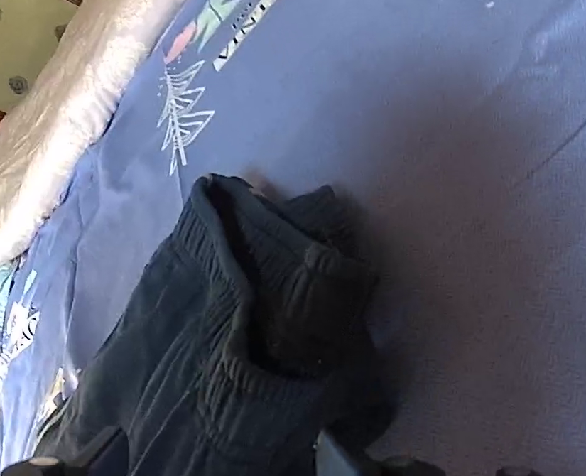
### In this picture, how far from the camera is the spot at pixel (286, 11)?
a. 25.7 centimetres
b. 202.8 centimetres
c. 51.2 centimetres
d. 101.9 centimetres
c. 51.2 centimetres

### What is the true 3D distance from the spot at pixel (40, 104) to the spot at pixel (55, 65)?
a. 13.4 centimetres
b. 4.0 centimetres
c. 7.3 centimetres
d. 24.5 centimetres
a. 13.4 centimetres

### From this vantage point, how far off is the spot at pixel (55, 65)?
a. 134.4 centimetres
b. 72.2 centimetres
a. 134.4 centimetres

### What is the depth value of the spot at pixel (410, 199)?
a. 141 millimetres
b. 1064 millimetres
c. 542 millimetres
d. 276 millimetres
d. 276 millimetres

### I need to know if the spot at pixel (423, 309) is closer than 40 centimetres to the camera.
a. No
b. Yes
b. Yes

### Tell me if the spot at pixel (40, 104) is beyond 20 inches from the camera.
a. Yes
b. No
a. Yes

